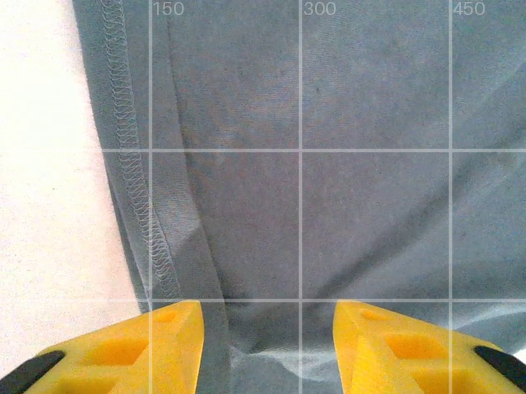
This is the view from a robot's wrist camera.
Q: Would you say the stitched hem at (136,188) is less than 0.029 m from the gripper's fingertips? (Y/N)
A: N.
